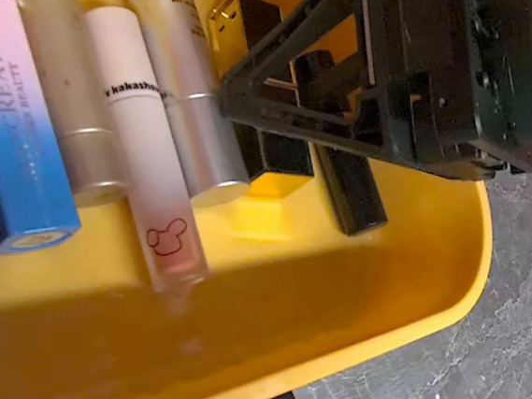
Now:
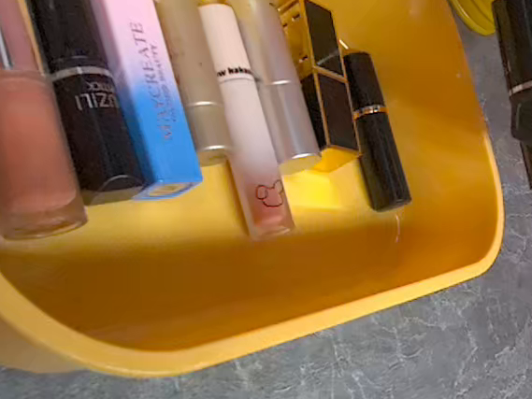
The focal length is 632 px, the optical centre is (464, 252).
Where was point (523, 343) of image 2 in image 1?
[528, 292]
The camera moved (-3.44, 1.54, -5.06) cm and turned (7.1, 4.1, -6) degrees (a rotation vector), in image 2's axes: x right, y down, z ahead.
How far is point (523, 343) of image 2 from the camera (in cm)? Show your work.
Match in image 1: (528, 292)
Lens distortion: small, but non-square pixels can throw off triangulation
Estimated depth ≈ 44.6 cm
